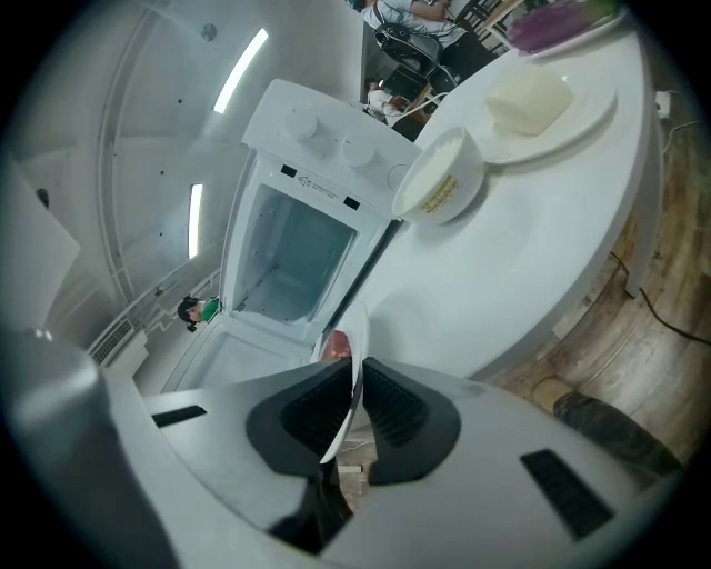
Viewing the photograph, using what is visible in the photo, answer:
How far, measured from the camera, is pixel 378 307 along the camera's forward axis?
0.21m

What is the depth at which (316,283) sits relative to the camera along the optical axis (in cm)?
57.2

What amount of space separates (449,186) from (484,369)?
0.365ft

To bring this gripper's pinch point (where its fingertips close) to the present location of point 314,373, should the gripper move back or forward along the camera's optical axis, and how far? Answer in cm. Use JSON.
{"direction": "back", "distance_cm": 2.7}

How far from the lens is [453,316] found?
100mm

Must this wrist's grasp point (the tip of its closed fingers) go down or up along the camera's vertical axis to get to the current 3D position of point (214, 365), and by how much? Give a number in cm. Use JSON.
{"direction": "down", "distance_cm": 10.6}

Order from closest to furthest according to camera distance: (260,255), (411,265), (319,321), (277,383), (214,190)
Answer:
1. (277,383)
2. (411,265)
3. (319,321)
4. (260,255)
5. (214,190)

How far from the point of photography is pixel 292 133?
15.3 centimetres

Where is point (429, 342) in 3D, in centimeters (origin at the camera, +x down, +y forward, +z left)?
(4.7, 11.0, -5.1)

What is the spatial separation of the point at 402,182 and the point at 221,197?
4.74 metres

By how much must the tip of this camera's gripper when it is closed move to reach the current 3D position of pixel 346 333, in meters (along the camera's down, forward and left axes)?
(0.000, 0.045, 0.003)

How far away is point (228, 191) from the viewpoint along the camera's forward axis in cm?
323.8

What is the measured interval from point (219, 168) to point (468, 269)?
4.50 metres

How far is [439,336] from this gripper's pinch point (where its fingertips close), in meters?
0.06

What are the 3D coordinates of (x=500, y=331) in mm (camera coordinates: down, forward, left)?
(27, 67, -72)

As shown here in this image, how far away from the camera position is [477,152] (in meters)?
0.09

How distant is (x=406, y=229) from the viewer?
0.23 metres

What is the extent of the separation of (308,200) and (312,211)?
0.826 ft

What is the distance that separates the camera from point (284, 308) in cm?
43.3

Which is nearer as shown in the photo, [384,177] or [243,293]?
[384,177]

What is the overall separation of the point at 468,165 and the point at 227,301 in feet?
1.42

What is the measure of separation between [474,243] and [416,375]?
97 mm

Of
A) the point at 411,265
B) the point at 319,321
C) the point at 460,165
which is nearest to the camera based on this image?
the point at 460,165

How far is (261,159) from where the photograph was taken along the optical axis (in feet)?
0.63

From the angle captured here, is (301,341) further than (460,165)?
Yes

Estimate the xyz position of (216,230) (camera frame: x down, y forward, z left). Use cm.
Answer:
(-117.2, 340.0, 354.5)

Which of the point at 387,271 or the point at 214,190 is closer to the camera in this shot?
the point at 387,271
